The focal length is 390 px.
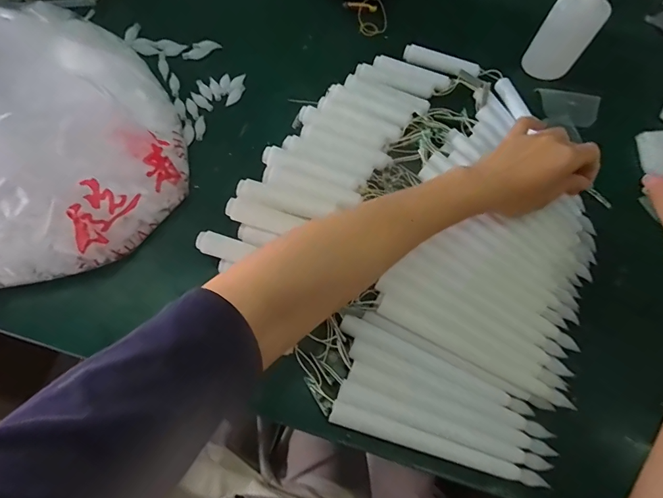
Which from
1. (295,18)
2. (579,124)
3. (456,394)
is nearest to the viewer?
(456,394)

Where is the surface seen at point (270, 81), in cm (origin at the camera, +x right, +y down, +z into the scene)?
(-7.2, -19.6, 45.8)

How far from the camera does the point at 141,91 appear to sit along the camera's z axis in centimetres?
39.3

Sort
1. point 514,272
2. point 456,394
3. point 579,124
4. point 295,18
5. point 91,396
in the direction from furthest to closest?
point 295,18 → point 579,124 → point 514,272 → point 456,394 → point 91,396

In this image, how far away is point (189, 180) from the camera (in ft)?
1.301

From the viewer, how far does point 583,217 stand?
38.9 centimetres

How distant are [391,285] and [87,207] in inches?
10.94

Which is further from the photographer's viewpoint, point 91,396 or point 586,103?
point 586,103

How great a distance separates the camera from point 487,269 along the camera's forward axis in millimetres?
361

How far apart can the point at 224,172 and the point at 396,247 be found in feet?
0.745

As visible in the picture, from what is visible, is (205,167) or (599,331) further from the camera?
(205,167)

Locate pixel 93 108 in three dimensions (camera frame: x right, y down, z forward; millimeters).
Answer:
(-216, -127, 354)

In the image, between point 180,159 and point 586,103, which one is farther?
point 586,103

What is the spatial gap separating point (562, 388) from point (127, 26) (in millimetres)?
595

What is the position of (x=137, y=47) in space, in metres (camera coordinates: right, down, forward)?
(-0.228, -0.237, 0.458)

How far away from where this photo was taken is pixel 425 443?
0.302m

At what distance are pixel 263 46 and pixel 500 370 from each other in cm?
44.4

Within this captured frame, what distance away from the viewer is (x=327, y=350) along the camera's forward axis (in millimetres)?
330

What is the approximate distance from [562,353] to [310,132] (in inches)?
11.82

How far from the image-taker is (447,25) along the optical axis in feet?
1.653

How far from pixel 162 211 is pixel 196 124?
11.2cm

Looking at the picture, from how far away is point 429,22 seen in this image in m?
0.502

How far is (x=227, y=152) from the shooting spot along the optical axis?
16.48 inches
